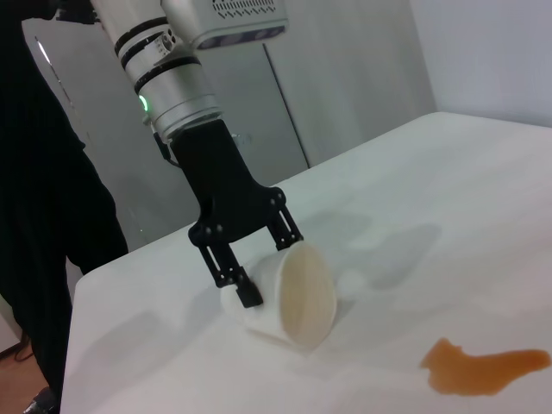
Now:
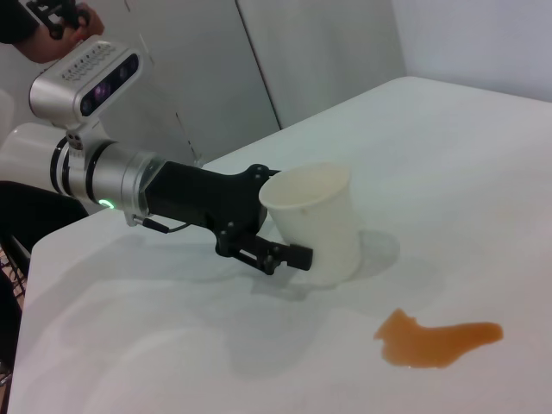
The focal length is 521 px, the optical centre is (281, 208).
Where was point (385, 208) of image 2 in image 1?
[423, 239]
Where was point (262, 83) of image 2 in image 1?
[291, 125]
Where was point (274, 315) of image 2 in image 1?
[317, 346]
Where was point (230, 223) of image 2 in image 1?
moved
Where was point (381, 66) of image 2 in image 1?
[409, 105]
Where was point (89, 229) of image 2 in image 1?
[131, 268]
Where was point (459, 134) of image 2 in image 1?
[493, 166]
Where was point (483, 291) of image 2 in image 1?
[528, 318]
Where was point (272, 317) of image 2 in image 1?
[314, 349]
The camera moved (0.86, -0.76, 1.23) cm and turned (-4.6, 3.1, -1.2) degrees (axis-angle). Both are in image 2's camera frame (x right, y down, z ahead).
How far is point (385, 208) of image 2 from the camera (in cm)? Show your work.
In image 1: (423, 239)
Lens distortion: small
Corrected for the turn = (423, 239) rotated by (4.6, -3.1, 1.2) degrees = (393, 200)
Disparity in x = 393 − 385 = 8 px, too small to triangulate
Depth by eye ≈ 49.0 cm
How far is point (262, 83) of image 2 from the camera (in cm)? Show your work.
In image 1: (291, 125)
Lens distortion: small
Corrected for the turn = (291, 125) rotated by (4.6, -3.1, 1.2) degrees = (265, 81)
Disparity in x = 265 − 262 = 3 px, too small to triangulate
Depth by eye ≈ 209.0 cm
